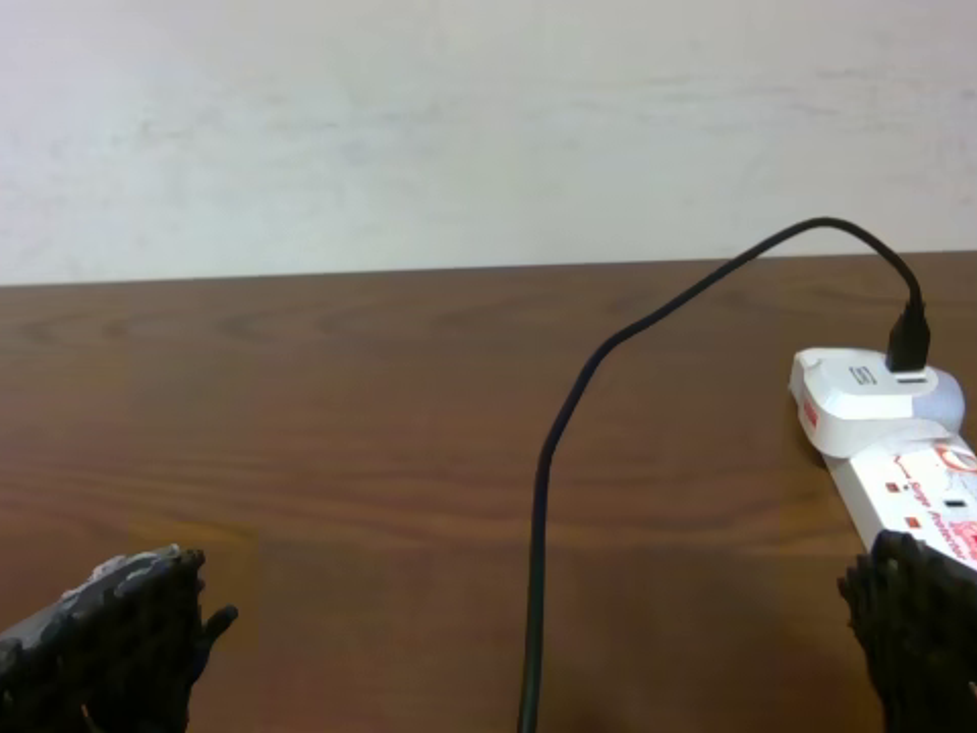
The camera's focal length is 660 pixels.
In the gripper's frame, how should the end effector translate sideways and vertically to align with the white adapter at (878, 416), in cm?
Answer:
17.1 centimetres to the right, 8.0 centimetres down
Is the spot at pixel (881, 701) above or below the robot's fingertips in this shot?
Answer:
below
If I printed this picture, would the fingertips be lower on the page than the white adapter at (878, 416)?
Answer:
yes
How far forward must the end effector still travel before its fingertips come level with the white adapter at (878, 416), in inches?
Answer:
7.9 inches
